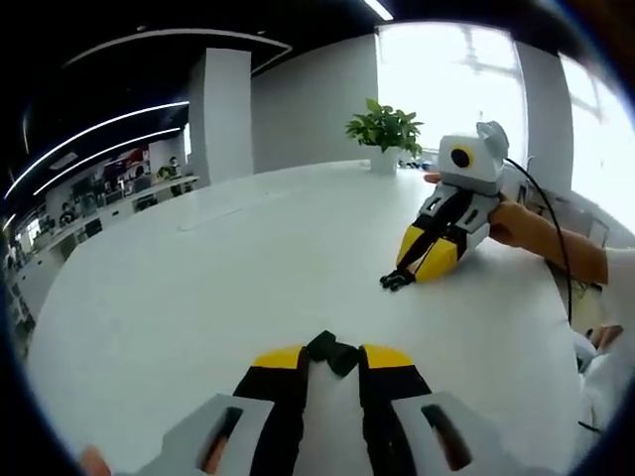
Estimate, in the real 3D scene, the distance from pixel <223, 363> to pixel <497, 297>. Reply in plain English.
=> The estimated distance from pixel <497, 297> to pixel <223, 363> is 25.2 centimeters.
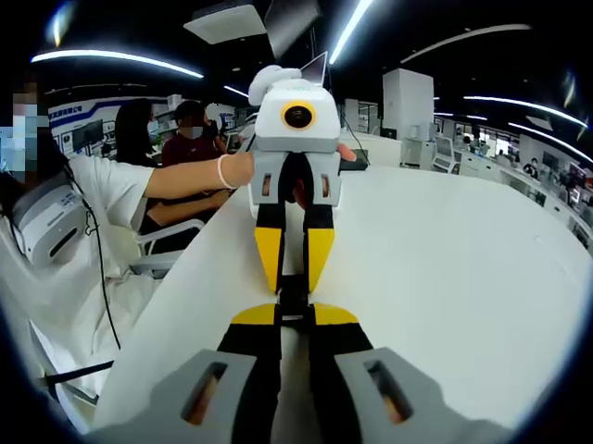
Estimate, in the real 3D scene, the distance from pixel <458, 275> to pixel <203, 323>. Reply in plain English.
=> The estimated distance from pixel <203, 323> to pixel <458, 275> is 21.9 centimeters.
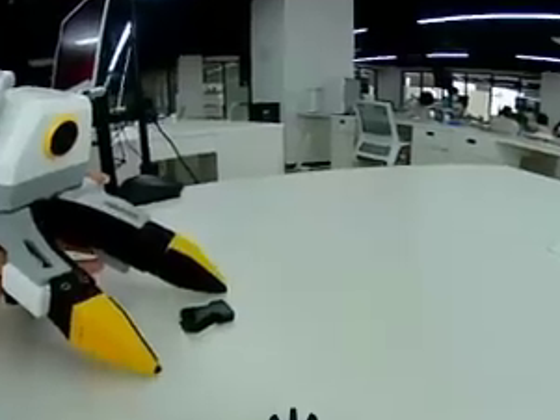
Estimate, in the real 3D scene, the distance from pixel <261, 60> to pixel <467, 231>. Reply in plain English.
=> The estimated distance from pixel <467, 231> to pixel <261, 60> is 537.0 centimeters.
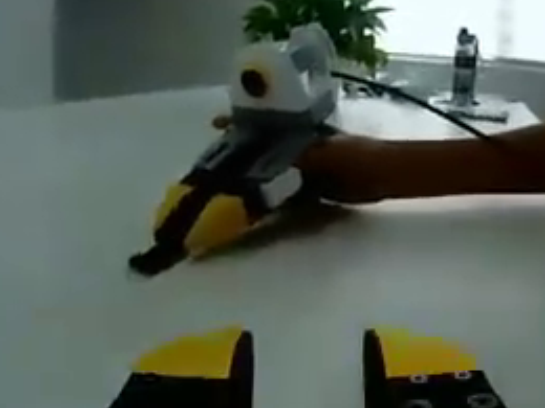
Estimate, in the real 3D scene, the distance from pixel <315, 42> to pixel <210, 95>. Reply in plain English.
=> The estimated distance from pixel <210, 95> to pixel <315, 42> is 100.7 centimeters.
